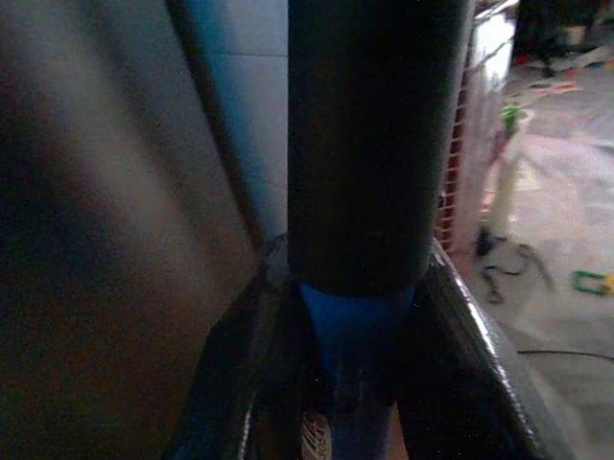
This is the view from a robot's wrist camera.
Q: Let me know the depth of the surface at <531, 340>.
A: Approximately 892 millimeters
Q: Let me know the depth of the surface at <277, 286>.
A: Approximately 66 millimeters
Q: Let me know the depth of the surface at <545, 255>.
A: Approximately 1081 millimeters
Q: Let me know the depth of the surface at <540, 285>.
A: Approximately 1006 millimeters
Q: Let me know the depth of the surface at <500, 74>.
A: Approximately 492 millimeters
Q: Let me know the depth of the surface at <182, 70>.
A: Approximately 522 millimeters
